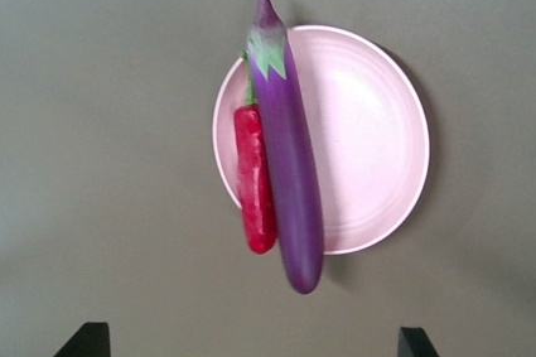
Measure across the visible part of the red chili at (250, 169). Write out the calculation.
Real span ≈ 13.3 cm
Edges: (241, 106), (263, 252)
Span in pixels = √((263 − 241)² + (252 − 106)²) = 148 px
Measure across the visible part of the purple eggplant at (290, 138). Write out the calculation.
Real span ≈ 3.7 cm
Edges: (265, 143), (309, 136)
Span in pixels = √((309 − 265)² + (143 − 136)²) = 45 px
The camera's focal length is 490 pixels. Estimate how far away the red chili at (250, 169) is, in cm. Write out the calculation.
Distance from the camera = focal length × real span ÷ span in pixels = 490 × 13.3 ÷ 148 = 44.0 cm
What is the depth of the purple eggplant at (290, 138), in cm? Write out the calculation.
Distance from the camera = focal length × real span ÷ span in pixels = 490 × 3.7 ÷ 45 = 40.3 cm
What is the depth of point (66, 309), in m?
0.661
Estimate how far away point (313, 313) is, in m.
0.487
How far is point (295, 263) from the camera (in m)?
0.407
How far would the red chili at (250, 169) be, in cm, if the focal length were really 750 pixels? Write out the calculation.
Distance from the camera = focal length × real span ÷ span in pixels = 750 × 13.3 ÷ 148 = 67.4 cm
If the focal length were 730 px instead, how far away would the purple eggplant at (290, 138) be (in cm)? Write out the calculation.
Distance from the camera = focal length × real span ÷ span in pixels = 730 × 3.7 ÷ 45 = 60.0 cm
